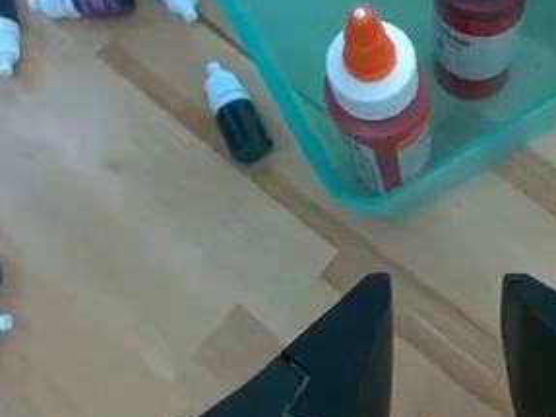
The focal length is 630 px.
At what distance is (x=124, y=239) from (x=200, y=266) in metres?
0.04

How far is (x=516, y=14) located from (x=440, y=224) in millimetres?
94

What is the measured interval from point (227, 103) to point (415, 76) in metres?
0.11

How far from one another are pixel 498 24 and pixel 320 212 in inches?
4.36

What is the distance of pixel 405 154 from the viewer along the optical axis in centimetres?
22.0

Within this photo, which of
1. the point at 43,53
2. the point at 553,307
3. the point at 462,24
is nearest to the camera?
the point at 553,307

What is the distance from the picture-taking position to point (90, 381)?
0.28m

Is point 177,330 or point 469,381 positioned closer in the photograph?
point 469,381

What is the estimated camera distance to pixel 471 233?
259 mm

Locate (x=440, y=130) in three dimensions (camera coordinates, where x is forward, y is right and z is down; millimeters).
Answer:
(273, 72, -35)

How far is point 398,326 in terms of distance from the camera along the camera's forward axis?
25.8 centimetres

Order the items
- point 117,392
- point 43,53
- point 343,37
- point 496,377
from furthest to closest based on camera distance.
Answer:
point 43,53 → point 117,392 → point 496,377 → point 343,37

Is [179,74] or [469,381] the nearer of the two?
[469,381]

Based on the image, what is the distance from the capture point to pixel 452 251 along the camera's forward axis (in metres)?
0.26

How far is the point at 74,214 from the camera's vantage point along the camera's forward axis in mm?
306

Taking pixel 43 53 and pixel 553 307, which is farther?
pixel 43 53

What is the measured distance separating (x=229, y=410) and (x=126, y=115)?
0.861ft

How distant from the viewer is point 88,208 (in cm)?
30.5

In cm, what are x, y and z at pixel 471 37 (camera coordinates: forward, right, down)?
(22.0, 7.0, -6.2)

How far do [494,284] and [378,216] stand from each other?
0.06 m

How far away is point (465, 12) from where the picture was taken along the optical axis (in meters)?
0.21

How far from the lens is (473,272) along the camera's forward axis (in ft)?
0.84

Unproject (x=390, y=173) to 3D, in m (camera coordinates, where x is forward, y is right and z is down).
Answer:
(0.229, 0.042, -0.013)
